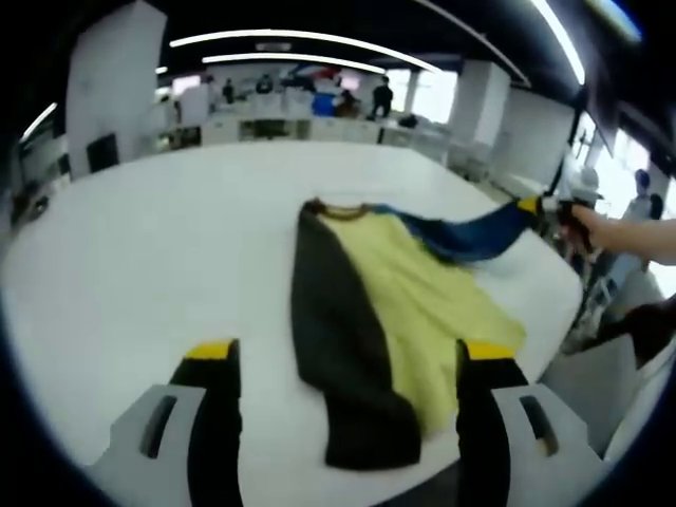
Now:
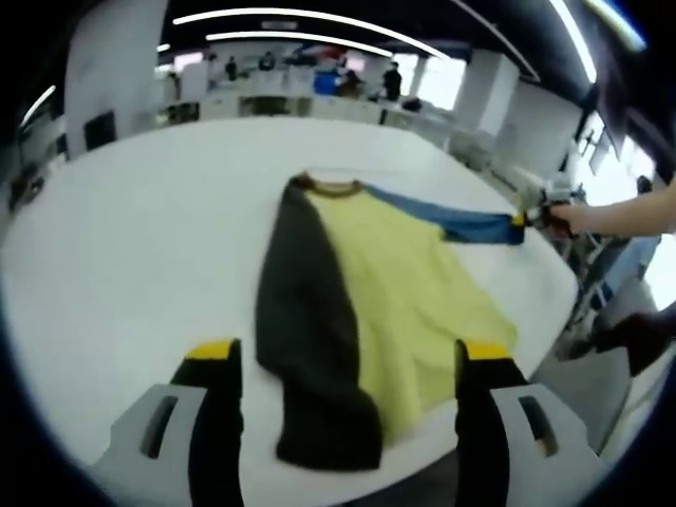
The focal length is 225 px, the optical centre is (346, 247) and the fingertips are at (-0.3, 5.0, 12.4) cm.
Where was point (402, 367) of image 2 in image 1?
[432, 376]
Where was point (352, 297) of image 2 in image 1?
[378, 314]
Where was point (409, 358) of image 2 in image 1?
[437, 368]
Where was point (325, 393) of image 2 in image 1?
[366, 401]
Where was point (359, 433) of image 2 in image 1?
[399, 435]
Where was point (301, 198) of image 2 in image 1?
[317, 223]
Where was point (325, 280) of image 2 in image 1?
[351, 300]
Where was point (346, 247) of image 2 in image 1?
[365, 268]
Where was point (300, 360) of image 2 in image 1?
[335, 374]
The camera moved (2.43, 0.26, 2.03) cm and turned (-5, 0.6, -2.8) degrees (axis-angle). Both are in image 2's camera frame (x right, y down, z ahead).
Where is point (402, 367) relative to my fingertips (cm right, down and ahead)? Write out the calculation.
In image 1: (432, 376)
Lens distortion: too large to triangulate
Depth ≈ 17.7 cm
Right of the camera ≈ 5.1 cm
Down from the camera ≈ 10.7 cm
Offset = (right, down, depth) − fingertips = (5.1, 10.7, 17.7) − (-0.3, 5.0, 12.4) = (5.4, 5.7, 5.3) cm
Between the fingers? no
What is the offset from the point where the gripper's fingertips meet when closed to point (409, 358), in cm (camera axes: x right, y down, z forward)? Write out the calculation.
In image 1: (437, 368)
Lens distortion: too large to triangulate
Depth ≈ 20.3 cm
Right of the camera ≈ 6.4 cm
Down from the camera ≈ 11.3 cm
Offset = (right, down, depth) − fingertips = (6.4, 11.3, 20.3) − (-0.3, 5.0, 12.4) = (6.7, 6.3, 7.9) cm
Between the fingers? no
